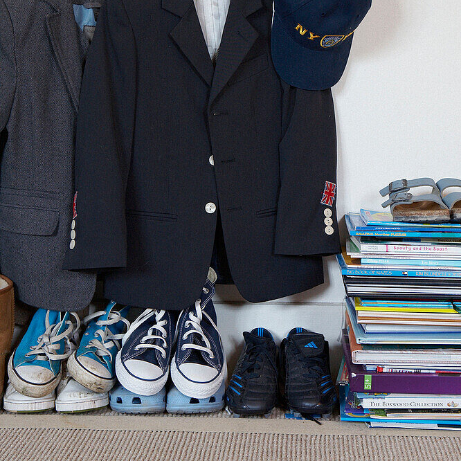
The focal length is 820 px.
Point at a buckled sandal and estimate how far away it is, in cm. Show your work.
Pixel: (417, 203)
Edges: (378, 192), (449, 212)
Apparent size = √((449 − 378)² + (212 − 192)²) = 74 px
Real size ≈ 10.5 cm
Distance = focal length × real size ÷ apparent size = 820 × 10.5 ÷ 74 = 116.4 cm
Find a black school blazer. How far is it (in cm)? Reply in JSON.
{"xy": [196, 151], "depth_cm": 121.4}
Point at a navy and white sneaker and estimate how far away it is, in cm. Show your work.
Pixel: (199, 348)
Edges: (196, 399), (210, 268)
Apparent size = √((210 − 196)² + (399 − 268)²) = 132 px
Real size ≈ 18.6 cm
Distance = focal length × real size ÷ apparent size = 820 × 18.6 ÷ 132 = 115.5 cm
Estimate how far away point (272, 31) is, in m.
1.22
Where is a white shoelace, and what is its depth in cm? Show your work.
Pixel: (198, 330)
Edges: (201, 351), (205, 288)
Apparent size = √((205 − 201)² + (351 − 288)²) = 63 px
Real size ≈ 9.0 cm
Distance = focal length × real size ÷ apparent size = 820 × 9.0 ÷ 63 = 117.1 cm
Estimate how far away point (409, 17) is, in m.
1.33
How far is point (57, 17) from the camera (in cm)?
122.4
